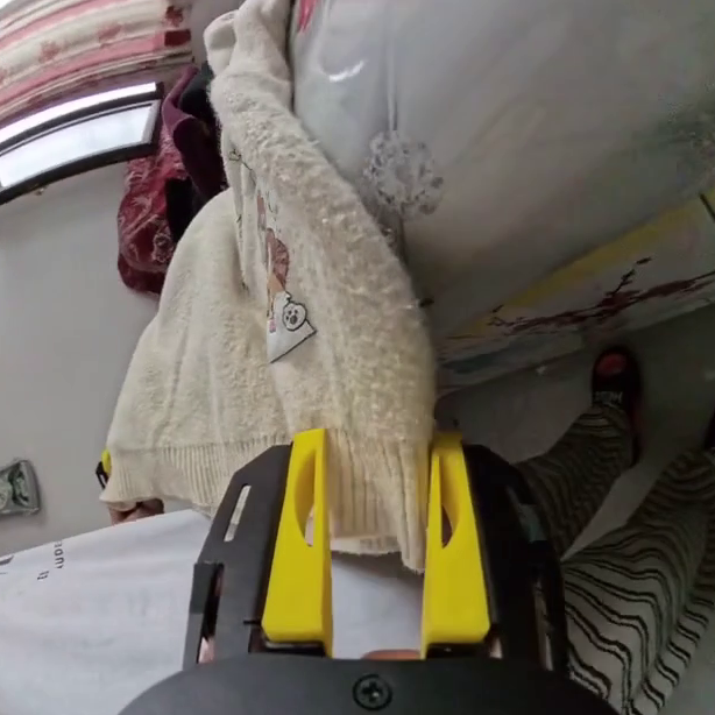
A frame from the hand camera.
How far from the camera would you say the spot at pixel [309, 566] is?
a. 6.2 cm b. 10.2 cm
a
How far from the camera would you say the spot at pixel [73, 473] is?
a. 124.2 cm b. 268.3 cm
a
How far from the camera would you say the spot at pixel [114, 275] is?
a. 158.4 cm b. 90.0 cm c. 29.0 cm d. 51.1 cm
a
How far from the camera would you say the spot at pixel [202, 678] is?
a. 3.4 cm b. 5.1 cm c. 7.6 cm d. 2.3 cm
a
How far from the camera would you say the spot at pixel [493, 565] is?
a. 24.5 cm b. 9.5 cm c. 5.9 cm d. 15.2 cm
c
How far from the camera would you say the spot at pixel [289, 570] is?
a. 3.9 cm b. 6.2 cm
b
